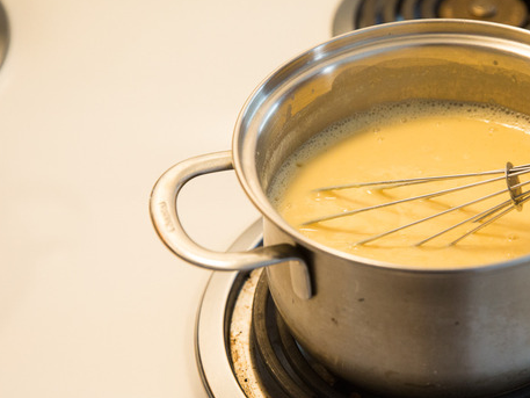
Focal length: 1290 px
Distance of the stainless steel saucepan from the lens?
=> 60.9 centimetres
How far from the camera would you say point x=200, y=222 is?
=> 78.6 centimetres
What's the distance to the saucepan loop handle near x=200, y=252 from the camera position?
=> 61.2 centimetres
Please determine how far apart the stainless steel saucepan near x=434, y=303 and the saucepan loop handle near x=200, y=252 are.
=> 11.4 centimetres
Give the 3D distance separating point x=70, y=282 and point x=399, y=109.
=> 22.2 centimetres
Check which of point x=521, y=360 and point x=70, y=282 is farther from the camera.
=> point x=70, y=282
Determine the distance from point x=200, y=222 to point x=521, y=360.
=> 24.0 centimetres
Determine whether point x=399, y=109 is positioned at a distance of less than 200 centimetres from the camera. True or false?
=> true
